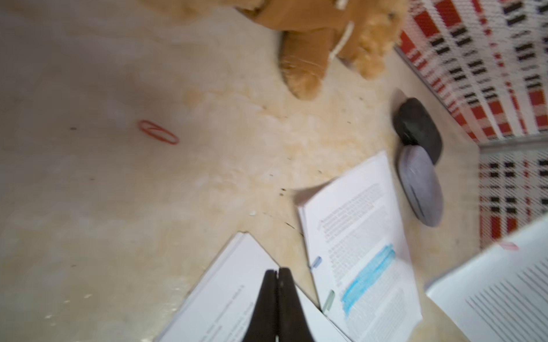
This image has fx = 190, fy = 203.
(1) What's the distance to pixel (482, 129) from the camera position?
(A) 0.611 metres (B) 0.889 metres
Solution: (A)
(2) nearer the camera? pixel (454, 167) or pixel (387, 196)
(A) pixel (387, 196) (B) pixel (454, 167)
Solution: (A)
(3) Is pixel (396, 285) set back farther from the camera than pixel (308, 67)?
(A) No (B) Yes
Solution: (B)
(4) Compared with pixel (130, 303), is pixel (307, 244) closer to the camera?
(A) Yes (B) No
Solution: (B)
